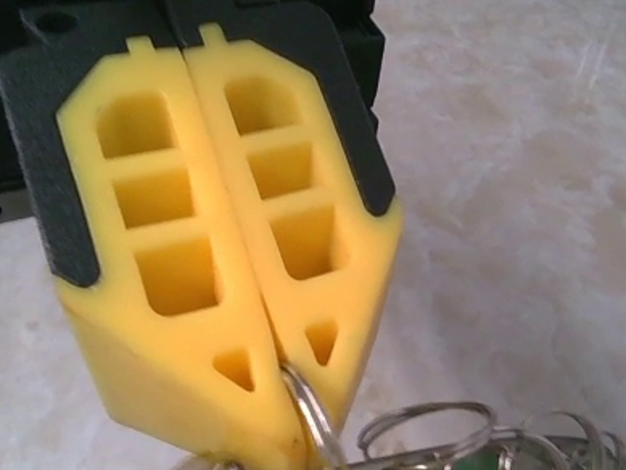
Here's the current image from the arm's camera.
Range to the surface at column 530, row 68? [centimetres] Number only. 57.0
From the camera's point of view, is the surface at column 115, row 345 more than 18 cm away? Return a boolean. false
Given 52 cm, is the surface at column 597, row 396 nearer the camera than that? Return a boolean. true
